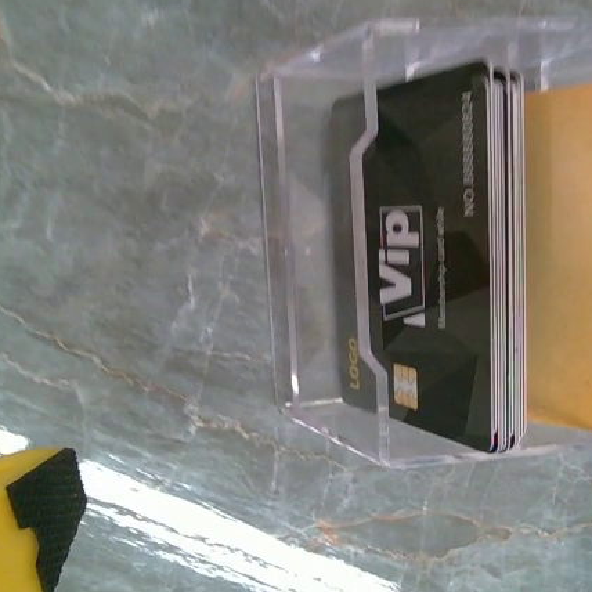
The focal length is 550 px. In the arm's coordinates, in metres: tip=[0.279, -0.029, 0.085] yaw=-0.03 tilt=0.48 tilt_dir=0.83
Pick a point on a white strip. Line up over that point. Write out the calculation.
White strip: pixel (194, 535)
Where the gripper would land: (268, 366)
Offset right in the image ≈ -0.024 m
Offset up in the image ≈ -0.051 m
Image right, in the arm's axes = (cos(yaw), sin(yaw)) = (cos(-0.03), sin(-0.03)) = (1.000, -0.030)
Image up, in the arm's axes = (-sin(yaw), cos(yaw)) = (0.030, 1.000)
Move = offset right × image right + offset up × image up = -0.024 × (1.000, -0.030) + (-0.051) × (0.030, 1.000) = (-0.026, -0.050) m
Target = tip + move = (0.279, -0.029) + (-0.026, -0.050) = (0.253, -0.079) m
Distance to move = √((-0.026)² + (-0.050)²) = 0.056 m
Lined up to begin with (within 0.02 m)? 0.056 ≥ 0.02, so no
